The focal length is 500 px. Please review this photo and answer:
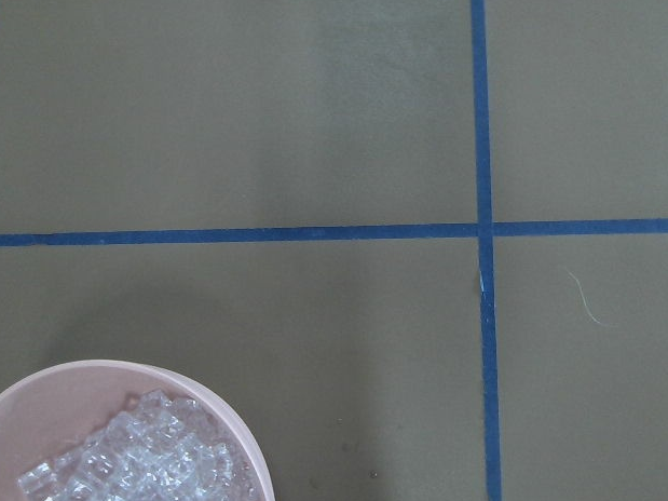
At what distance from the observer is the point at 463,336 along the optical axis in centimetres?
35.5

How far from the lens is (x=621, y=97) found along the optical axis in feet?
1.175

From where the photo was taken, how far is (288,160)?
38.0cm

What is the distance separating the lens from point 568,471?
0.340m

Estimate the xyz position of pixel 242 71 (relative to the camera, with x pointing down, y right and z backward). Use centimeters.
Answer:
(-13.9, -7.2, -39.0)

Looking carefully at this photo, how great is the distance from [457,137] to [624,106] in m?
0.120

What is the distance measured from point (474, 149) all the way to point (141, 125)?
0.844 ft

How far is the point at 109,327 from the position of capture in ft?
1.257

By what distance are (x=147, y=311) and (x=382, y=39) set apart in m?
0.274

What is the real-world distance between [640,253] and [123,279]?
37.9 centimetres

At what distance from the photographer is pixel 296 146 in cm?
38.0

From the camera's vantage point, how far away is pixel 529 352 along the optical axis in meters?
0.349

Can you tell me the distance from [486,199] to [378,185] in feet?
0.258

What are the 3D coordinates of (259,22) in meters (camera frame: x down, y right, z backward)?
(-0.179, -0.058, -0.392)

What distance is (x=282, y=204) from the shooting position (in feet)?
1.238

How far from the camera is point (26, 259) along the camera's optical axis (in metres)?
0.395

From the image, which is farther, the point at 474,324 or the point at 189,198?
the point at 189,198

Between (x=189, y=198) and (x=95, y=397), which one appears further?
(x=189, y=198)

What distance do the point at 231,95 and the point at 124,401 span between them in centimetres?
24.0

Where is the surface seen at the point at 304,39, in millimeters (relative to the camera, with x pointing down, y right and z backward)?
(-163, -23, -387)
